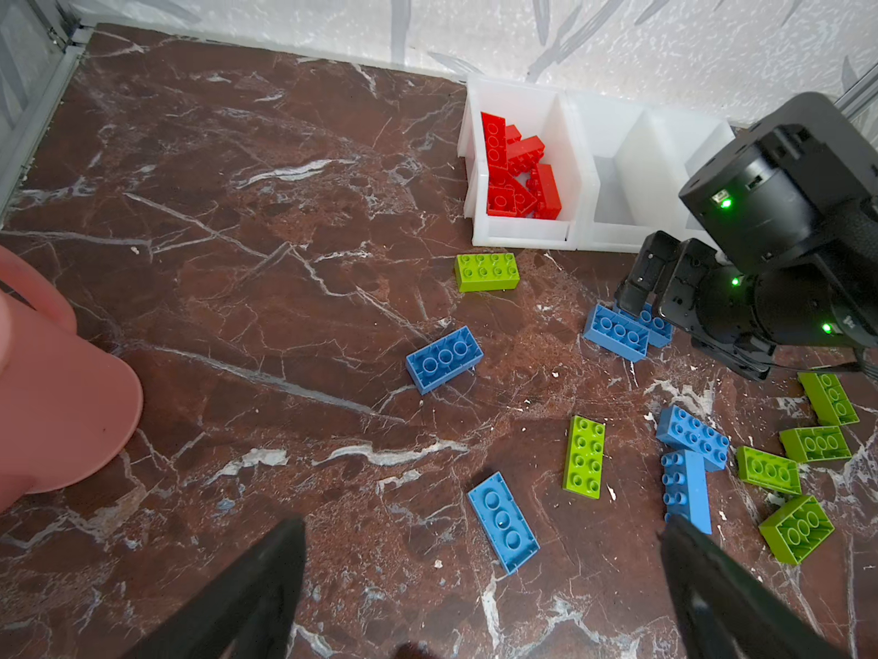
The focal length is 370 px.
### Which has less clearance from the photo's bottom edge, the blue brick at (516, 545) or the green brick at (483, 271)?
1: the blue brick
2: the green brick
1

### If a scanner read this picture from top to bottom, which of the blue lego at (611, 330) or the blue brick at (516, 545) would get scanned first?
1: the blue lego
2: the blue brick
1

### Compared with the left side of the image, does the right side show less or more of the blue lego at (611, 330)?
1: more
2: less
1

